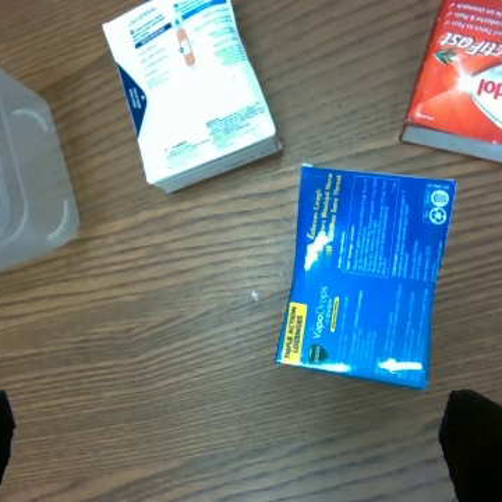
how far forward along the approach axis is the red Panadol box seen at (497, 75) relative to the finger tips -> 7.0 in
Which side of the fingers is the red Panadol box seen at (497, 75) on, and how far over? -> right 5.6 in
From the hand camera, give the red Panadol box seen at (497, 75)'s vertical offset from the gripper centerline. -> up 2.2 in
Determine if the blue box seen at (371, 272) is positioned left of the end effector. -> no
Along the tool's pointing axis, how far past the tip is the blue box seen at (371, 272)? -> 5.5 in
